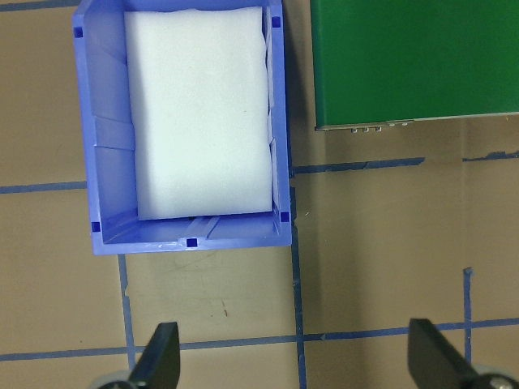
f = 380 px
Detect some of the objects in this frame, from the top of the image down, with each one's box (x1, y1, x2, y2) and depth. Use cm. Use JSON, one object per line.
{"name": "blue plastic bin", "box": [73, 0, 291, 254], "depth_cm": 39.6}
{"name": "white foam sheet", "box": [125, 7, 272, 220], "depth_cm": 46.9}

